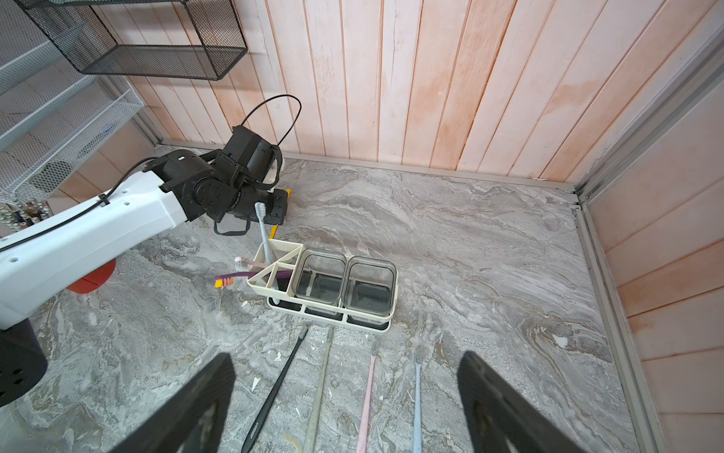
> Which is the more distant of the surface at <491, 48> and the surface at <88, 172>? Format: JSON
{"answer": "surface at <88, 172>"}
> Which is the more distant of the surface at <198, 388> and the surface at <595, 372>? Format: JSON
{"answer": "surface at <595, 372>"}
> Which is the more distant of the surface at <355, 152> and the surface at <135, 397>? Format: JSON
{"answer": "surface at <355, 152>"}
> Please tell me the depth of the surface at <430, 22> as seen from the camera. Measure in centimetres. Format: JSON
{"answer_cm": 43}
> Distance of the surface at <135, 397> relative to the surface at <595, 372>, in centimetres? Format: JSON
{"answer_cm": 75}
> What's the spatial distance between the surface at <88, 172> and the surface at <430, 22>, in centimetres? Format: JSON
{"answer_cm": 87}
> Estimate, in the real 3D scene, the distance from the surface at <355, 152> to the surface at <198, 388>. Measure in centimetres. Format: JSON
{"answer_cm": 65}
